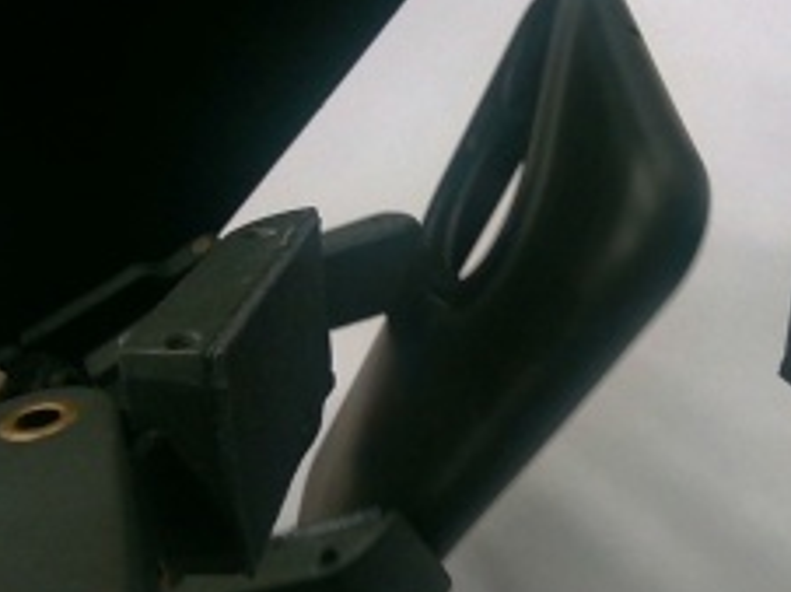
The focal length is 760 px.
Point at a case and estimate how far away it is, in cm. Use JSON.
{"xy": [554, 327], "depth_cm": 10.1}
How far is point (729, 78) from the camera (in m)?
0.298
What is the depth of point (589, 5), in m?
0.122
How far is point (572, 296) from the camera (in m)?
0.100
